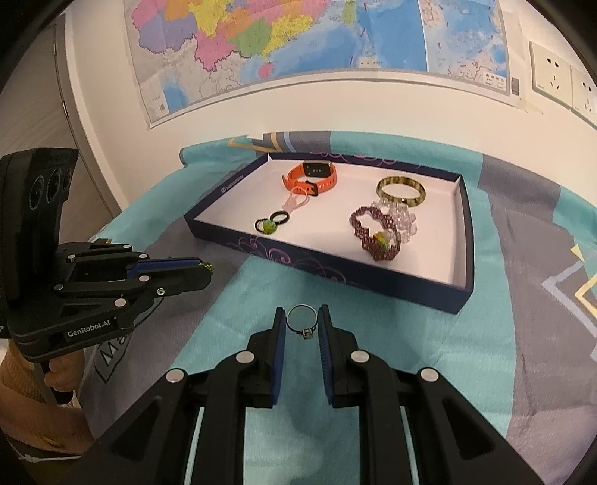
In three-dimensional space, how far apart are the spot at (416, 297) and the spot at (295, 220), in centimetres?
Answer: Around 15.3 cm
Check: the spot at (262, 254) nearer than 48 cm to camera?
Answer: Yes
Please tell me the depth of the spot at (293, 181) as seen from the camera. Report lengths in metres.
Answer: Around 0.279 m
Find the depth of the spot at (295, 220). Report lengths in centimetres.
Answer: Around 25.1 cm
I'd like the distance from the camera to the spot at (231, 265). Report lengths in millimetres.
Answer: Around 221 mm
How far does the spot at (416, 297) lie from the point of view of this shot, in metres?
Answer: Around 0.149 m
